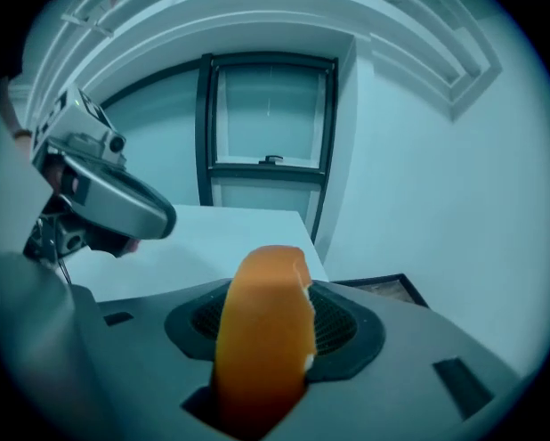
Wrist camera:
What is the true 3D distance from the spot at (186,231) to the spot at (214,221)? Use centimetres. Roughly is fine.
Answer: 12
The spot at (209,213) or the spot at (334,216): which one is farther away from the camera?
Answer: spot at (334,216)
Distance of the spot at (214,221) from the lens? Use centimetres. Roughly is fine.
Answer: 51
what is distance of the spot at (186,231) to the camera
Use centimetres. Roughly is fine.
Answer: 42
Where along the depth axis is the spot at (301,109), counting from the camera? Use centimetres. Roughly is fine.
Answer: 76
